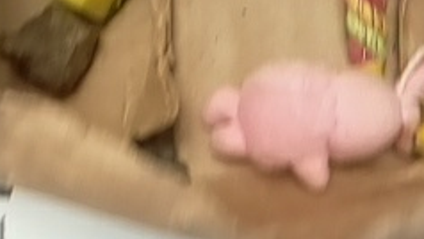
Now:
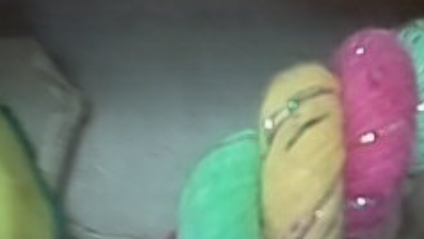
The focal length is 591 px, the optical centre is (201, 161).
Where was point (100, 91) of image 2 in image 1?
out of view
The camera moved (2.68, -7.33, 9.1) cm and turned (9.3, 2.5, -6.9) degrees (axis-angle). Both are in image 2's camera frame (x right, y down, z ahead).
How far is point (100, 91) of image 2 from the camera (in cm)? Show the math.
In image 1: out of view, so can't triangulate
Depth: about 18.5 cm
